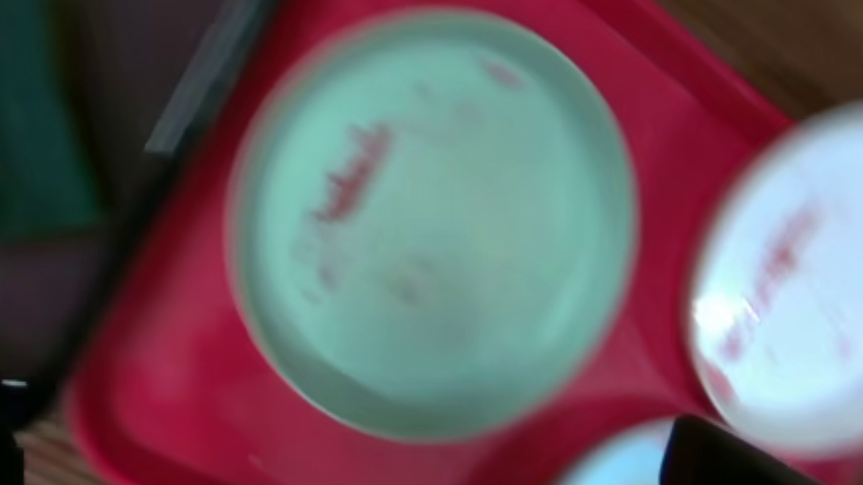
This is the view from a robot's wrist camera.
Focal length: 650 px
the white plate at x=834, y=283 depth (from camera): 14 in
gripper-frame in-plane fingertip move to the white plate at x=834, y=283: 10 in to the right; 4 in down
